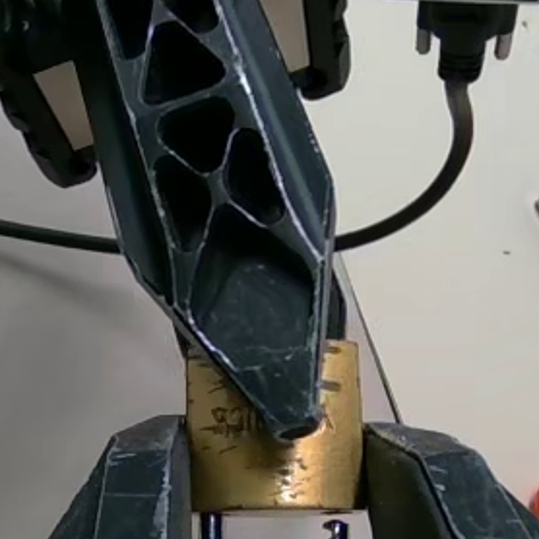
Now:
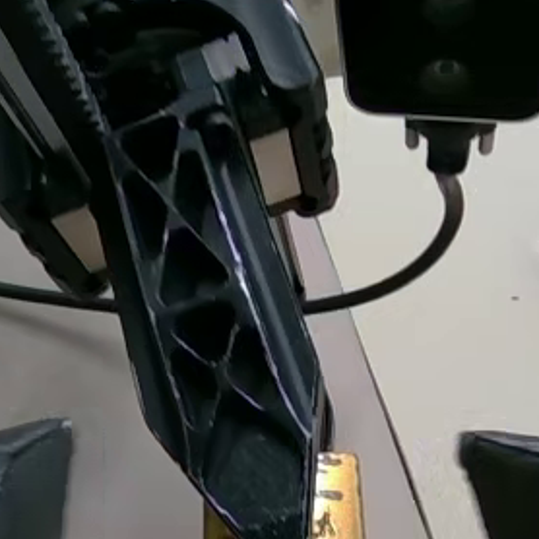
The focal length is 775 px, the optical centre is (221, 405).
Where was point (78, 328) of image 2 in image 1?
[59, 269]
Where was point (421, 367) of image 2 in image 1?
[412, 318]
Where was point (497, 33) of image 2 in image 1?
out of view
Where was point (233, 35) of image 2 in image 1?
out of view
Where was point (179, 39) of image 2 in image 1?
out of view
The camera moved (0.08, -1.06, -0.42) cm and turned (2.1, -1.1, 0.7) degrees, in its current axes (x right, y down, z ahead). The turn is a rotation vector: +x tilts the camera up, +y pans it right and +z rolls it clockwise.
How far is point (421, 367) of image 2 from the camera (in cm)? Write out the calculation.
In image 1: (412, 318)
Lens distortion: small
Without the rotation = (412, 318) rotated by (-2.1, 1.1, -0.7) degrees = (426, 344)
Parallax in y = 344 - 367 = -23 px
Pixels from centre = 344 - 405 = -61 px
Depth = (focal length * move down - pixels from centre * move ahead) / parallax = (775 * (-1.06) - (-61) * (-0.42)) / (-23) = (-821.5 - 25.62) / (-23) = -847.12 / (-23) = 36.8 cm
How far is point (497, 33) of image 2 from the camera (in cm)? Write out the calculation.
In image 1: out of view, so can't triangulate
Depth: about 14.8 cm
